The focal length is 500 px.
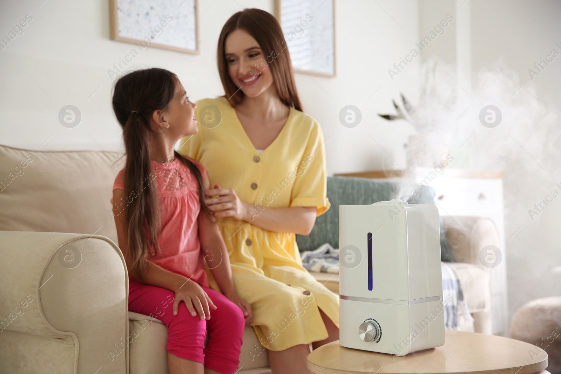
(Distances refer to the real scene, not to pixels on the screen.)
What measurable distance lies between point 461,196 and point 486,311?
0.70m

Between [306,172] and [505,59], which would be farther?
[505,59]

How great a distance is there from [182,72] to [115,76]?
317 mm

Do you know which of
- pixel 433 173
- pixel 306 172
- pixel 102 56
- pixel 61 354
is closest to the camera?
pixel 61 354

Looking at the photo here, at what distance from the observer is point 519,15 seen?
312 centimetres

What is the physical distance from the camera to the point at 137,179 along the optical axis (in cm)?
129

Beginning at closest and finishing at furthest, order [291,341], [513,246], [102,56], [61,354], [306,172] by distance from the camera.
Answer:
[61,354] → [291,341] → [306,172] → [102,56] → [513,246]

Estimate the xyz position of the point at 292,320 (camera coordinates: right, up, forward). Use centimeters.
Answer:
(3, -35, 130)

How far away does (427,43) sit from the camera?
11.6ft

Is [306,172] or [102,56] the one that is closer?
[306,172]

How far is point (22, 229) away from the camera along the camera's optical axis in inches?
57.0

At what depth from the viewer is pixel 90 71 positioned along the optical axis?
1940 mm

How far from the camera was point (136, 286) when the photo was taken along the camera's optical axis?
1282 millimetres

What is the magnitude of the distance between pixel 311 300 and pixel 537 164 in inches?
88.4

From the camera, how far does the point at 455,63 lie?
11.1 feet

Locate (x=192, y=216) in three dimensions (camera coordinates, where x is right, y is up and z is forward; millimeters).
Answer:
(-248, -83, 1405)

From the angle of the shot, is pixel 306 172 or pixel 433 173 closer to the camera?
pixel 306 172

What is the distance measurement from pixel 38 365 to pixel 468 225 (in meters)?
1.90

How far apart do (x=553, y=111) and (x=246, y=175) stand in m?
2.25

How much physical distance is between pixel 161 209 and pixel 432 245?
28.4 inches

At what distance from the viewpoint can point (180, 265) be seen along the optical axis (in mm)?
1335

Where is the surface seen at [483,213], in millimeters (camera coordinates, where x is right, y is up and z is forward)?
(1153, -151, 2840)

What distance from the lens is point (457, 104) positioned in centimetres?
328
